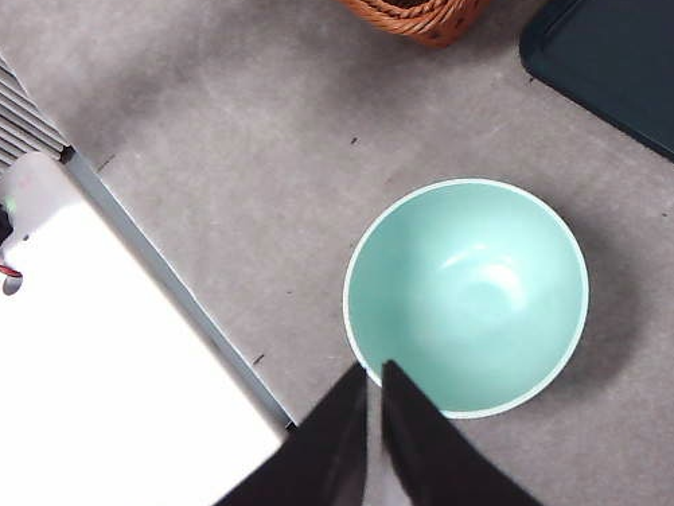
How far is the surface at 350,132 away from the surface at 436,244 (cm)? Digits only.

11.7

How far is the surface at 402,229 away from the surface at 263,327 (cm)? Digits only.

11.8

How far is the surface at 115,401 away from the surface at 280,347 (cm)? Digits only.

12.3

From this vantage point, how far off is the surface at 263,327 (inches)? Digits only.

15.4

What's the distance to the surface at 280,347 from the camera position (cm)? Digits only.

38.1

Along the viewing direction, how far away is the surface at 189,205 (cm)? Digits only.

44.9

